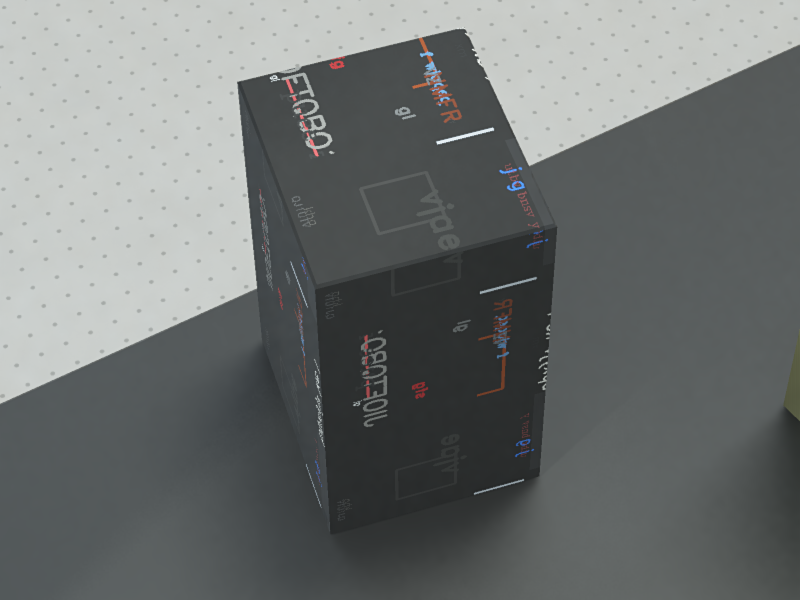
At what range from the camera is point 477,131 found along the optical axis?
2.088 feet

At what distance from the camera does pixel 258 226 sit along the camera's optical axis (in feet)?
2.244

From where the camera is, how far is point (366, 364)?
639 millimetres

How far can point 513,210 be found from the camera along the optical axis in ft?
2.033

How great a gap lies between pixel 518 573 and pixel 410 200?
135 millimetres

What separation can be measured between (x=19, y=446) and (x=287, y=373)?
0.090 meters

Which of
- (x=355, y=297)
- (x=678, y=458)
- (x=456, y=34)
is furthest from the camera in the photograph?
(x=678, y=458)

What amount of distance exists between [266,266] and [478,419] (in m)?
0.078

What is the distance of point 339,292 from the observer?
0.610m

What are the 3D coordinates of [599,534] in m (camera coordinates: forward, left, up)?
(0.703, -0.060, -0.071)

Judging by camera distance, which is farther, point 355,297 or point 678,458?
point 678,458

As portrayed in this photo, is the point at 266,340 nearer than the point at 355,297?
No

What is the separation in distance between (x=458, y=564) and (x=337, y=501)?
0.042 metres

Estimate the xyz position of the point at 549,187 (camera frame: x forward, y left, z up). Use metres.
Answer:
(0.785, -0.050, 0.038)

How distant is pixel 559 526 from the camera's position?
705mm

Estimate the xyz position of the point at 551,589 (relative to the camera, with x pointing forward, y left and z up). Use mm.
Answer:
(692, -45, -86)

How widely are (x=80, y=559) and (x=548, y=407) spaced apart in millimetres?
153

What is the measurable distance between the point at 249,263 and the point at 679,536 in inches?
49.15

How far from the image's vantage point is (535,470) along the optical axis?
711mm

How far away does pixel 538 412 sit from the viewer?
68.6 cm

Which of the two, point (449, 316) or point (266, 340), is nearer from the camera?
point (449, 316)

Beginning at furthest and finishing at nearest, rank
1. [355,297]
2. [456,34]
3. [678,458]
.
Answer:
[678,458] > [456,34] > [355,297]

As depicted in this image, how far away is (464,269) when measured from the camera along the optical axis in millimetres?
619
